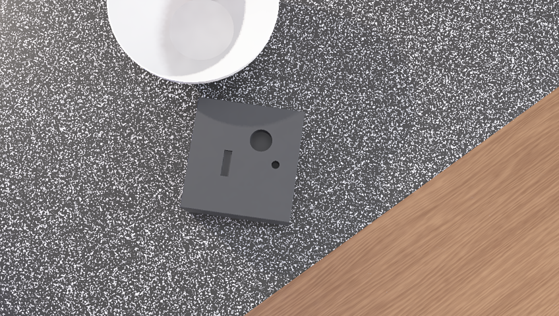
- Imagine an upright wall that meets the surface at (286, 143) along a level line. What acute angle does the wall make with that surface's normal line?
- about 0°
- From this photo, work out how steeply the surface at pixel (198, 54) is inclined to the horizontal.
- about 0°
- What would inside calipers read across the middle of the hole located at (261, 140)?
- about 2 cm
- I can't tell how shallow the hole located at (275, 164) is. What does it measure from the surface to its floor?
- about 1 cm
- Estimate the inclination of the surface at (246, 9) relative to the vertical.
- about 43°
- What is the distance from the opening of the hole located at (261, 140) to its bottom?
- about 1 cm
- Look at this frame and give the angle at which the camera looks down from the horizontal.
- about 80°
